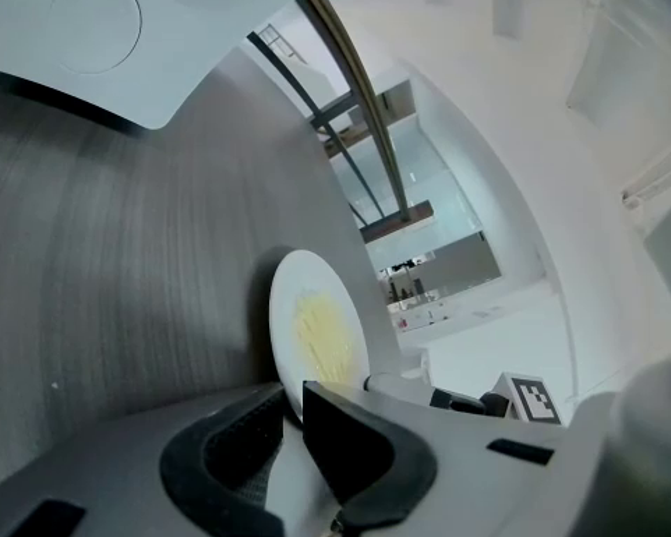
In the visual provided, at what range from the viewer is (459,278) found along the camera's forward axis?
12.706 ft

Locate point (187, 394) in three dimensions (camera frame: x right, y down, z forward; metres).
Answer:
(-0.057, 0.050, 0.062)

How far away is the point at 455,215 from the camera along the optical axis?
13.016ft

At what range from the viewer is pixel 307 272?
0.583ft

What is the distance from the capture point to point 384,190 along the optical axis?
4.318m

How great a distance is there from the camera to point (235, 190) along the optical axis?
0.145 m

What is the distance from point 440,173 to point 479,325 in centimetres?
331.3

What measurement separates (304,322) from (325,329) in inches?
1.27

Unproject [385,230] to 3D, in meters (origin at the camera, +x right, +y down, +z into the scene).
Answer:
(0.563, -0.419, 2.373)

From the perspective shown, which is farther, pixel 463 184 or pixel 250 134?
pixel 463 184

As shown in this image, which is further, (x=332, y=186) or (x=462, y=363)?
(x=462, y=363)

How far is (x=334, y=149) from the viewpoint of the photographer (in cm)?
294.7

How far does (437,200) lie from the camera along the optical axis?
13.485 feet

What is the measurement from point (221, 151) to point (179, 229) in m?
0.097

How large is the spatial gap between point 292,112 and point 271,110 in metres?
0.225

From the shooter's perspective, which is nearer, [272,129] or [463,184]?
[272,129]

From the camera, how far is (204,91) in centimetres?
15.4

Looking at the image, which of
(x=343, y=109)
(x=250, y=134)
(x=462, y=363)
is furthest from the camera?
(x=462, y=363)

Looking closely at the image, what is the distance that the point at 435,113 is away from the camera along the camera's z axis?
3.292 m

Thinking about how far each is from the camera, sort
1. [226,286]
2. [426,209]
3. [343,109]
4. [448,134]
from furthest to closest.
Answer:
[448,134] > [426,209] > [343,109] > [226,286]

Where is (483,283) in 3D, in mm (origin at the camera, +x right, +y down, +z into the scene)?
(2631, 240, 3495)

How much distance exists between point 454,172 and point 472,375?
3773mm

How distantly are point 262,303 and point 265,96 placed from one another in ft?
1.421
